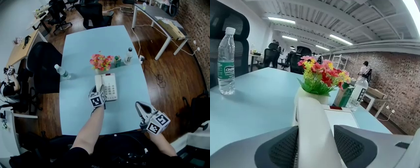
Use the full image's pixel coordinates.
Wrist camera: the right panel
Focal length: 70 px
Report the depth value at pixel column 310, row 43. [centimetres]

Somewhere near 467.6 centimetres.

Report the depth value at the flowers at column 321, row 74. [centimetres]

Somewhere near 18.6 centimetres.

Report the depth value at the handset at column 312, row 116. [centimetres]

Somewhere near 11.0 centimetres.

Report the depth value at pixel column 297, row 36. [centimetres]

Somewhere near 445.4 centimetres.

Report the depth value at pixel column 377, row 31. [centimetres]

Somewhere near 211.5 centimetres.

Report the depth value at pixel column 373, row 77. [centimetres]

Somewhere near 270.0 centimetres.

